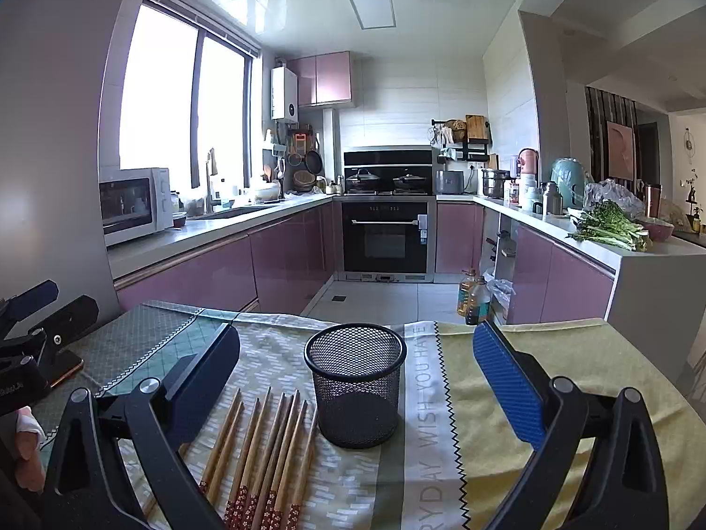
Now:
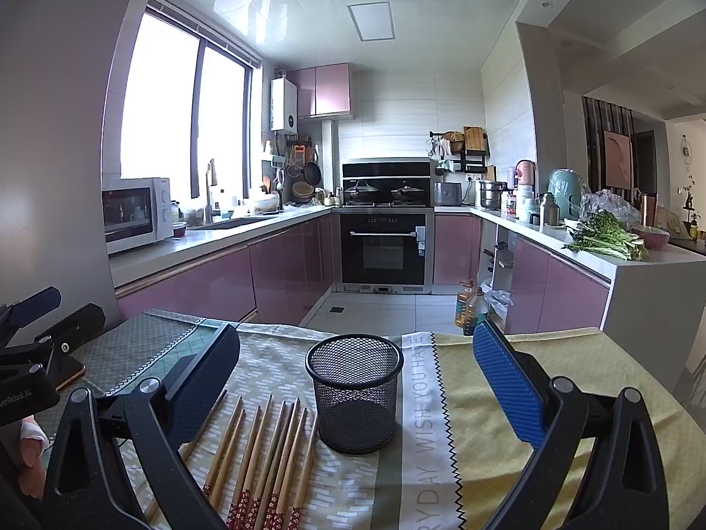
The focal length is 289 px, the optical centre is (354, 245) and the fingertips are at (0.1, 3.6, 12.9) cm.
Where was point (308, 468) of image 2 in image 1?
[307, 463]
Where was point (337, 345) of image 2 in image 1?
[338, 335]
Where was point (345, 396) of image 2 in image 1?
[345, 389]
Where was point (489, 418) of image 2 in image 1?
[493, 411]
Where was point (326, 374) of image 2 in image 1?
[326, 365]
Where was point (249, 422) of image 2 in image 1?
[247, 415]
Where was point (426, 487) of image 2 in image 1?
[429, 484]
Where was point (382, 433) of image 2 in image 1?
[383, 427]
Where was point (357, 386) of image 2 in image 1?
[357, 378]
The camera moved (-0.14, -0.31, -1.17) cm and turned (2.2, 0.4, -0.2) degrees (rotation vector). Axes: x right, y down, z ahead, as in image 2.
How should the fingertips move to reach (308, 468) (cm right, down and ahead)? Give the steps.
Match in image 1: (307, 463)
Lens distortion: too large to triangulate
Estimated depth ≈ 20.9 cm
Right of the camera ≈ -4.4 cm
Down from the camera ≈ 20.9 cm
From the fingertips = (right, down, depth) - fingertips = (-4.4, 20.9, 20.9) - (0.1, 3.6, 12.9) = (-4.5, 17.3, 8.0) cm
Would closing now pinch that exact spot? no
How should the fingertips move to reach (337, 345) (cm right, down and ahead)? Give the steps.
Match in image 1: (338, 335)
Lens distortion: small
Corrected for the turn = (338, 335) rotated by (-2.2, -0.4, 0.2) degrees = (335, 347)
Shift in x = 335 - 337 = -2 px, too small to triangulate
Estimated depth ≈ 28.6 cm
Right of the camera ≈ -1.8 cm
Down from the camera ≈ 10.4 cm
From the fingertips = (right, down, depth) - fingertips = (-1.8, 10.4, 28.6) - (0.1, 3.6, 12.9) = (-1.9, 6.8, 15.7) cm
Would closing now pinch that exact spot? no
